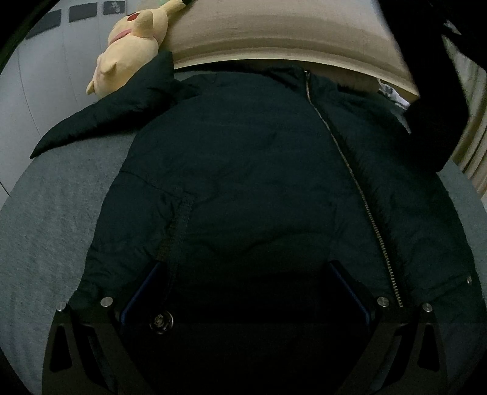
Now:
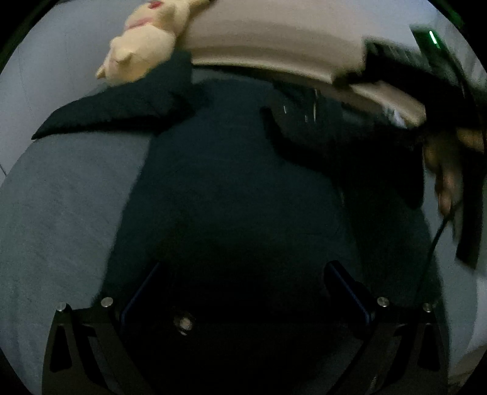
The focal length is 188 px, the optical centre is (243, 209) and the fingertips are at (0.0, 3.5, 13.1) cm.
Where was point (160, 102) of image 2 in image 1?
[139, 97]
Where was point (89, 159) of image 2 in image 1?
[80, 165]
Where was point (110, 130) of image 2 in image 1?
[100, 135]
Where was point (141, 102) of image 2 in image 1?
[121, 101]
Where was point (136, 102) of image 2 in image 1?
[117, 102]
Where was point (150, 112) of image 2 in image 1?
[130, 108]
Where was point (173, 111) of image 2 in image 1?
[153, 104]
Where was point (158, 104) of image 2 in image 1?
[137, 99]
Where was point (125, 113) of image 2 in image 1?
[108, 114]
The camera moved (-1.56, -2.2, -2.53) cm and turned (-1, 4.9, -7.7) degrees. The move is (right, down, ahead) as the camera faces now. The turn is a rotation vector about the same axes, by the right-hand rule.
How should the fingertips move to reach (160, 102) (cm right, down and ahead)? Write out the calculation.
Same point in image 1: (139, 97)
Lens distortion: too large to triangulate
Depth by eye: about 21.2 cm
Right of the camera: about -11.7 cm
Down from the camera: about -14.9 cm
Offset = (right, down, depth) - fingertips = (-11.7, -14.9, 21.2) - (0.0, 3.5, 13.1) = (-11.7, -18.4, 8.1) cm
Between the fingers? no
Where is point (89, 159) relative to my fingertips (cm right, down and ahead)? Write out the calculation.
Same point in image 1: (80, 165)
Lens distortion: too large to triangulate
Depth by eye: about 16.8 cm
Right of the camera: about -19.2 cm
Down from the camera: about -6.1 cm
Offset = (right, down, depth) - fingertips = (-19.2, -6.1, 16.8) - (0.0, 3.5, 13.1) = (-19.2, -9.6, 3.7) cm
Between the fingers? no
